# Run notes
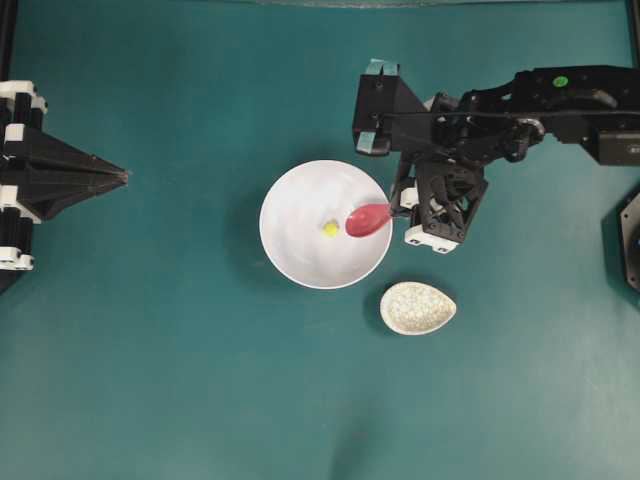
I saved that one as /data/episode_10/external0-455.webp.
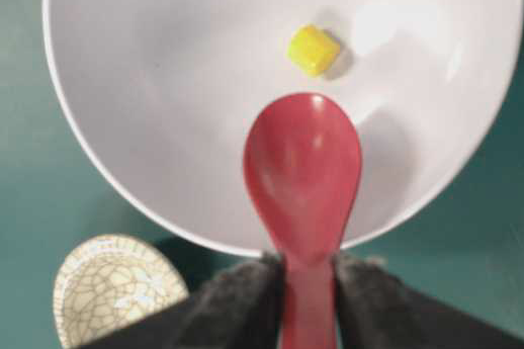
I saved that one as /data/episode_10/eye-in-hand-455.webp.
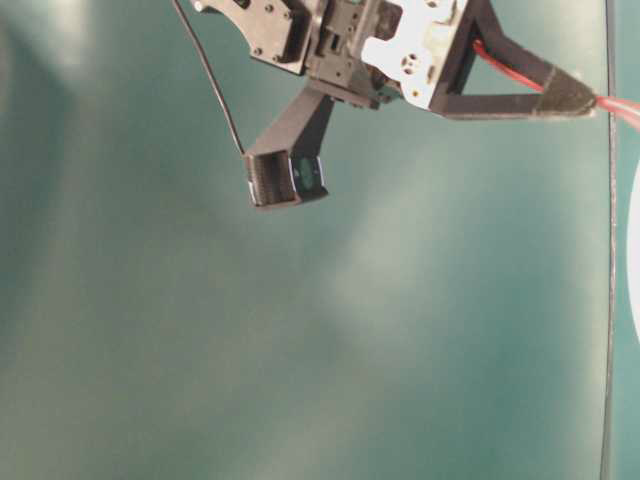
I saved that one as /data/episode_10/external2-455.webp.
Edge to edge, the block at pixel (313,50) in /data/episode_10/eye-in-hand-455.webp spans 1.7 cm.
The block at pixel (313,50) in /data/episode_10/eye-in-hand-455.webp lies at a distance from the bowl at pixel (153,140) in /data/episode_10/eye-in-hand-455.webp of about 6.7 cm.
